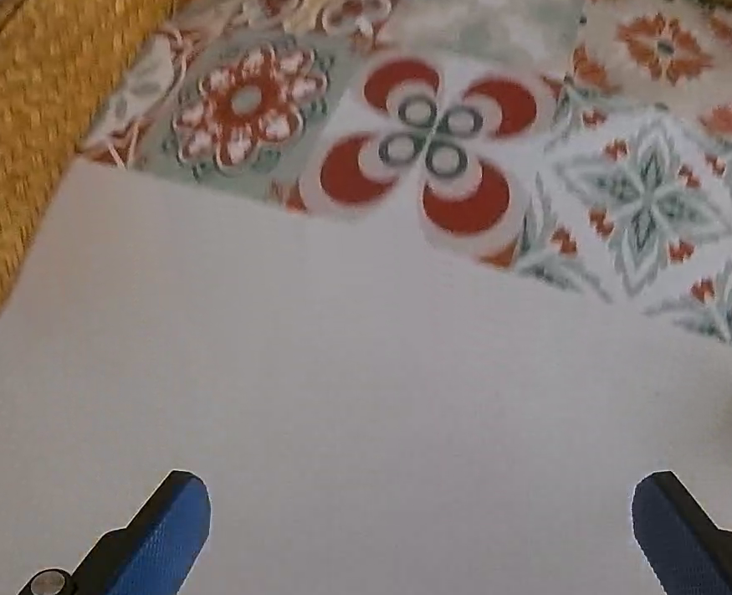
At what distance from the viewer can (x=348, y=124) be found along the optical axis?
8.48 inches

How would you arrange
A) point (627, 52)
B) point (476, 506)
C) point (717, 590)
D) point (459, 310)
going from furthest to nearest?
point (627, 52) > point (459, 310) > point (476, 506) > point (717, 590)

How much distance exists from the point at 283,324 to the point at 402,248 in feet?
0.172

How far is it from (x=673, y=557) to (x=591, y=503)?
76 millimetres

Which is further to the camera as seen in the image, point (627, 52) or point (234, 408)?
point (627, 52)

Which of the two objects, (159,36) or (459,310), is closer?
(459,310)

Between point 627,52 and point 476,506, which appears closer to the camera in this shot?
point 476,506

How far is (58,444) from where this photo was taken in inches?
7.54

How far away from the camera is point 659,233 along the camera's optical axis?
0.176 meters

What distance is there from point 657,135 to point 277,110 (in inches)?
6.72

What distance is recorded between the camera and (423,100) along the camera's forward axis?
0.214 m

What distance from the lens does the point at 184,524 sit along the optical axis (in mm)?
97

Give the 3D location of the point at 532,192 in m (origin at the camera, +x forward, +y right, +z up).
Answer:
(0.190, 0.064, 0.041)

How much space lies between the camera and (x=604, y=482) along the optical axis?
15.1 cm

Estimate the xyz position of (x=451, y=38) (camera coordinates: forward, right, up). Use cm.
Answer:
(22.5, 3.8, 12.6)

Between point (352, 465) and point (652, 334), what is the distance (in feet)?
0.383

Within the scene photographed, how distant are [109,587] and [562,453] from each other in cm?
14.1

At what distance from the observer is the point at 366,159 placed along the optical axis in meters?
0.207

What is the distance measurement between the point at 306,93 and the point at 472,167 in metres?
0.087

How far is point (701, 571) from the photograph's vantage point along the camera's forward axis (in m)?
0.066

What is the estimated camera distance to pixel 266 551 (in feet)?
0.536

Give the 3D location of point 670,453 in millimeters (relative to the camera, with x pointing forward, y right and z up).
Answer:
(149, 104, -53)

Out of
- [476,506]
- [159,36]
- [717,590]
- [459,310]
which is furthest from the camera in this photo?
[159,36]
